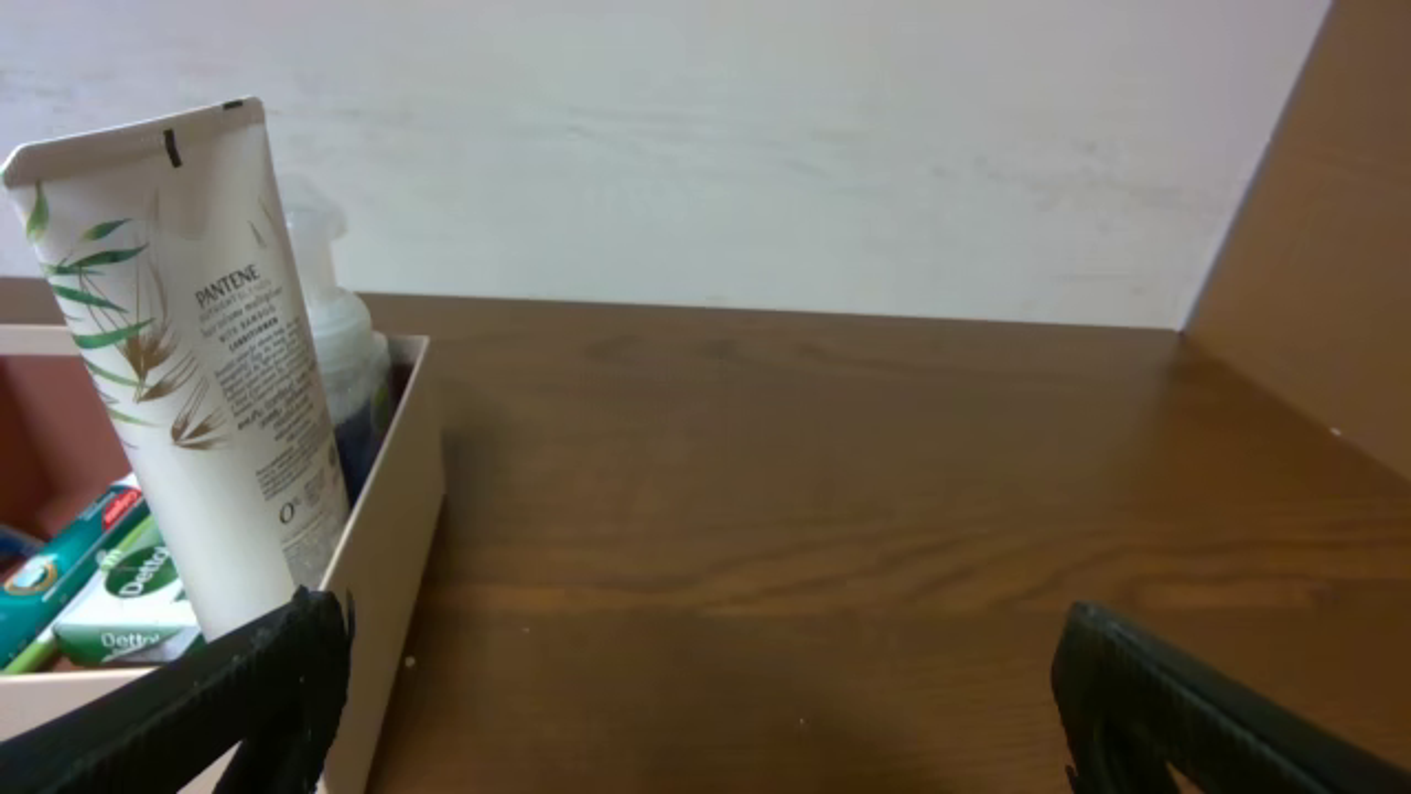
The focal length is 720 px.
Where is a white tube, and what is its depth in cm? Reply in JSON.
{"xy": [144, 199], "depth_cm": 15.9}
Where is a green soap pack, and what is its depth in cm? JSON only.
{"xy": [124, 625], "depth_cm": 25.9}
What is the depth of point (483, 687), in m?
0.282
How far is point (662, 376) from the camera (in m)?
0.514
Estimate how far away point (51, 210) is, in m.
0.140
